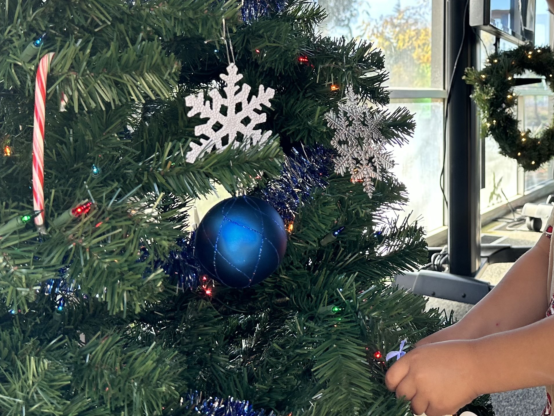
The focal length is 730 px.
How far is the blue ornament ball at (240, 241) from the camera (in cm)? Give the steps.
Opposite edges: (194, 240), (287, 240)
Actual size ≈ 8.3 cm
Size in the image = 287 - 194 = 93 px
Distance = focal length × actual size / size in the image = 730 × 8.3 / 93 = 65.2 cm
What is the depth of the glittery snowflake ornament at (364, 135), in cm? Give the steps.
Opposite edges: (325, 115), (393, 164)
Actual size ≈ 10.6 cm
Size in the image = √((393 - 325)² + (164 - 115)²) = 84 px
Distance = focal length × actual size / size in the image = 730 × 10.6 / 84 = 92.1 cm
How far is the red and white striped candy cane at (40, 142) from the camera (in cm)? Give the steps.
Opposite edges: (45, 54), (36, 226)
Actual size ≈ 12.2 cm
Size in the image = √((45 - 36)² + (226 - 54)²) = 172 px
Distance = focal length × actual size / size in the image = 730 × 12.2 / 172 = 51.8 cm
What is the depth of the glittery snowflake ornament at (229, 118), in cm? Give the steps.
Opposite edges: (186, 160), (274, 90)
Actual size ≈ 10.2 cm
Size in the image = √((274 - 186)² + (160 - 90)²) = 112 px
Distance = focal length × actual size / size in the image = 730 × 10.2 / 112 = 66.5 cm
